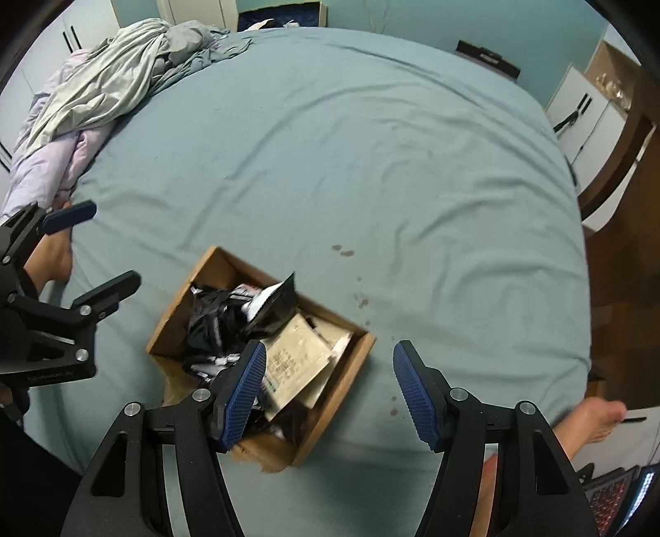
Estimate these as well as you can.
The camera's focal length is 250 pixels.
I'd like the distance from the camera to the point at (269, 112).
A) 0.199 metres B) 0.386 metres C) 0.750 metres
B
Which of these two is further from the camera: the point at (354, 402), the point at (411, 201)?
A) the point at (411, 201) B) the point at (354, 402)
A
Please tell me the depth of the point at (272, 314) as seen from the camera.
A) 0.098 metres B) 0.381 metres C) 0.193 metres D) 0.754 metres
C
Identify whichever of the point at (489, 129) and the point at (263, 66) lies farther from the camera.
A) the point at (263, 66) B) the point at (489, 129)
A
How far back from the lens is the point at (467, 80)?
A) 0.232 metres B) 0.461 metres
B
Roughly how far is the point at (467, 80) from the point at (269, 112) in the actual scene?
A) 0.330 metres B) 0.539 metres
B
